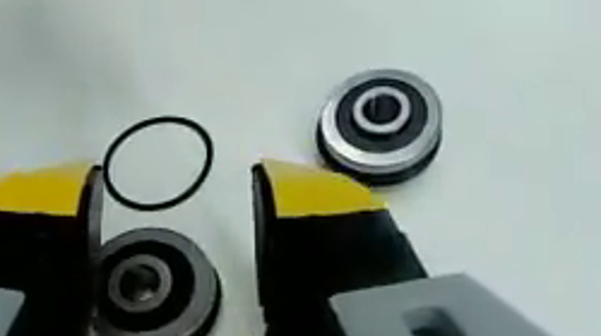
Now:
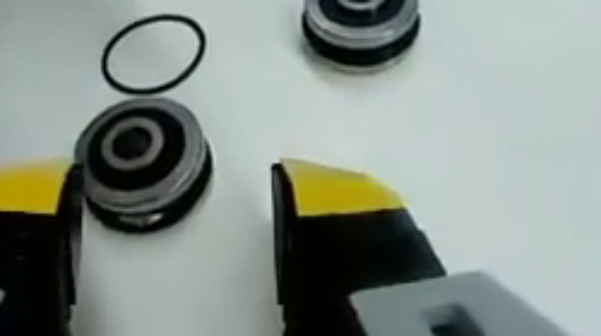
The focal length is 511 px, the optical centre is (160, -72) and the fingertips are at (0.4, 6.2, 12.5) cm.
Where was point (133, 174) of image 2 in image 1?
[143, 315]
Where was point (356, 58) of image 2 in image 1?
[376, 179]
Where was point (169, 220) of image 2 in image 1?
out of view
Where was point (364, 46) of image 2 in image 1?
[384, 171]
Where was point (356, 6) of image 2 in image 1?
[376, 128]
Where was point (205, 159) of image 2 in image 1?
[215, 294]
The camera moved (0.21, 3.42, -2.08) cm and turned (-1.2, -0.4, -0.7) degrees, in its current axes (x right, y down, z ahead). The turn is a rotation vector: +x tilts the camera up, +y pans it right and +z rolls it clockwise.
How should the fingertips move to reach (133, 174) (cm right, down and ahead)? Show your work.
Match in image 1: (143, 315)
Lens distortion: too large to triangulate
Depth by eye ≈ 13.4 cm
Right of the camera ≈ -0.8 cm
Down from the camera ≈ 7.0 cm
From the fingertips = (right, down, depth) - fingertips = (-0.8, 7.0, 13.4) - (0.4, 6.2, 12.5) = (-1.2, 0.8, 0.9) cm
Would the fingertips close on that exact spot? maybe
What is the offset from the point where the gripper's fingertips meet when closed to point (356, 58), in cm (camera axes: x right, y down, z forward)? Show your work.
Match in image 1: (376, 179)
Lens distortion: too large to triangulate
Depth by eye ≈ 16.0 cm
Right of the camera ≈ 6.7 cm
Down from the camera ≈ 4.4 cm
From the fingertips = (right, down, depth) - fingertips = (6.7, 4.4, 16.0) - (0.4, 6.2, 12.5) = (6.3, -1.8, 3.5) cm
Would the fingertips close on that exact spot? no
